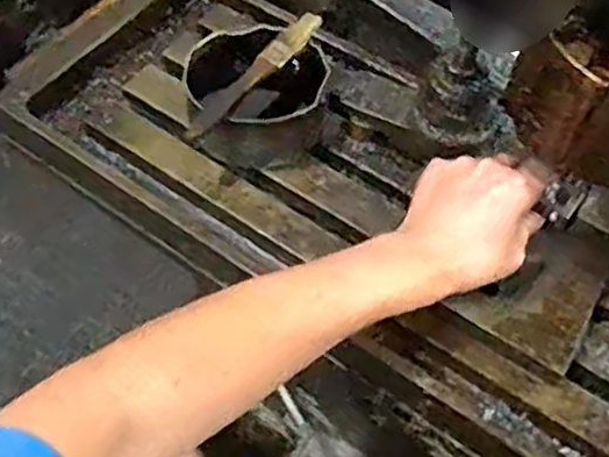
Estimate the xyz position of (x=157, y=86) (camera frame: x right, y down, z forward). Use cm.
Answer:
(-12.5, -12.1, 63.6)

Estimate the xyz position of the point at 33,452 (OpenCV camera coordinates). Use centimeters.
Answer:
(-10.1, 8.2, 29.5)

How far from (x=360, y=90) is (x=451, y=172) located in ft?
0.478

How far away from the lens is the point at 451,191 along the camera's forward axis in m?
0.484

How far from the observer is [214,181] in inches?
23.08

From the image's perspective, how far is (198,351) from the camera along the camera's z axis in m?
0.376

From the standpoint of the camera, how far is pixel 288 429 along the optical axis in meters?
0.698

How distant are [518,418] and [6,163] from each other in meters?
1.305

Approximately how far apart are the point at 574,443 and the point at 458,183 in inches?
7.00

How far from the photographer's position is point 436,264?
0.462 meters

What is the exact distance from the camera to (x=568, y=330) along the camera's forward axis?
1.705ft

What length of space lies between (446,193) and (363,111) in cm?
14.2

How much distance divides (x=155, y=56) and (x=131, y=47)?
0.92 inches

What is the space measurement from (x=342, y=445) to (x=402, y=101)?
28.7 cm

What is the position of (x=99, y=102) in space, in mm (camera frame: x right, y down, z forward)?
(-180, -110, 657)

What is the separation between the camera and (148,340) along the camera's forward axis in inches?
14.42

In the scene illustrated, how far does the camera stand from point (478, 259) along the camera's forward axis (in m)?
0.472

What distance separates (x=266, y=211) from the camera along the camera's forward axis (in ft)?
1.885
